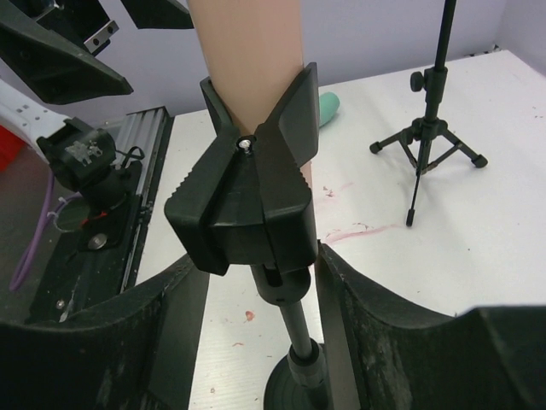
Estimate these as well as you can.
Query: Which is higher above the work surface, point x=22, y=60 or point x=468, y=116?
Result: point x=22, y=60
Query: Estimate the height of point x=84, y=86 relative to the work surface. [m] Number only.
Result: 0.266
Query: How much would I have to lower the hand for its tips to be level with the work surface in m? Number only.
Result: 0.245
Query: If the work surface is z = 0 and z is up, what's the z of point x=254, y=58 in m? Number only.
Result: 0.322
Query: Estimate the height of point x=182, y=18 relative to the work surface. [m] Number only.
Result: 0.277
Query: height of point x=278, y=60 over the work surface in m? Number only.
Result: 0.319
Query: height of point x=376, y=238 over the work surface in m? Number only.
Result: 0.000
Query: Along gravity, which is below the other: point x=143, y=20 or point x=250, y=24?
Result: point x=143, y=20
